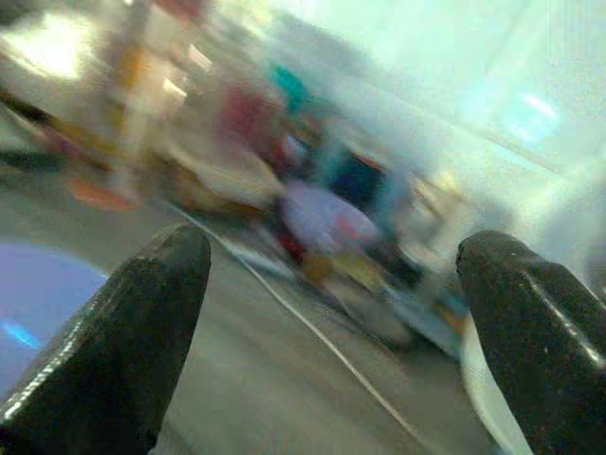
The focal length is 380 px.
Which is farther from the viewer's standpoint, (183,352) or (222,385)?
(222,385)

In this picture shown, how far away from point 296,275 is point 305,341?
0.330ft

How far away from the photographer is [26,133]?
1.342 ft

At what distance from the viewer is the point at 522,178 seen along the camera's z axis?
54.5 centimetres

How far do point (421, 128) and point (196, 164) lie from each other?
359 mm

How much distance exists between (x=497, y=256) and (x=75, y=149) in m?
0.451

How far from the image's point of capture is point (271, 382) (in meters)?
0.276

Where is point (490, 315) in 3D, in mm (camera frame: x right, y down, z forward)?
(42, 20, 84)

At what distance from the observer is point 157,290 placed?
6.8 cm

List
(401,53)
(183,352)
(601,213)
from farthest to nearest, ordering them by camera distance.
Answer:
(401,53) → (601,213) → (183,352)

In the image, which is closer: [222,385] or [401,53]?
[222,385]

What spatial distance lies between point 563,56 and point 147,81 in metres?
0.538

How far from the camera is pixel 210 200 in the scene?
18.21 inches

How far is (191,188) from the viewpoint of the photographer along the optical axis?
45.6cm

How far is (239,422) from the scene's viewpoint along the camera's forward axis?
235mm

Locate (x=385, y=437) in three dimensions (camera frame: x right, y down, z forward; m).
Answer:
(0.062, 0.158, 0.279)

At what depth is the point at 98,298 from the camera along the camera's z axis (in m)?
0.065

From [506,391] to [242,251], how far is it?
1.159ft

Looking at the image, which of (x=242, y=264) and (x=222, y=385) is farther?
(x=242, y=264)

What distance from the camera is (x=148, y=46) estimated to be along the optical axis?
0.347m

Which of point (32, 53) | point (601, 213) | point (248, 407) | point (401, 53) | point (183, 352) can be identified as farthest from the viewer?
point (401, 53)

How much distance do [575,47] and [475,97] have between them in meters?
0.131

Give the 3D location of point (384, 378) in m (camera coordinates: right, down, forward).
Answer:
(0.074, 0.139, 0.340)
